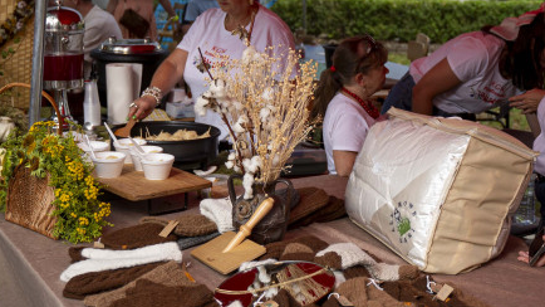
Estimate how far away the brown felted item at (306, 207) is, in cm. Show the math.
Opposite edges: (288, 227), (328, 194)
True size ≈ 17.4 cm
Size in the image = √((328 − 288)² + (227 − 194)²) = 52 px
Focal length ≈ 900 px
Distance from the camera = focal length × true size / size in the image = 900 × 17.4 / 52 = 301.2 cm
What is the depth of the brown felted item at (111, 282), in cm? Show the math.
Opposite edges: (63, 292), (158, 263)
True size ≈ 27.0 cm
Size in the image = √((158 − 63)² + (292 − 263)²) = 99 px
Distance from the camera = focal length × true size / size in the image = 900 × 27.0 / 99 = 245.5 cm
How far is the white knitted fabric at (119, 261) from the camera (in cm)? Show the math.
Opposite edges: (62, 272), (180, 248)
True size ≈ 35.3 cm
Size in the image = √((180 − 62)² + (272 − 248)²) = 120 px
Distance from the camera = focal length × true size / size in the image = 900 × 35.3 / 120 = 264.7 cm
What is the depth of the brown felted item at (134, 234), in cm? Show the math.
Opposite edges: (99, 241), (176, 226)
True size ≈ 24.4 cm
Size in the image = √((176 − 99)² + (241 − 226)²) = 78 px
Distance from the camera = focal length × true size / size in the image = 900 × 24.4 / 78 = 281.5 cm
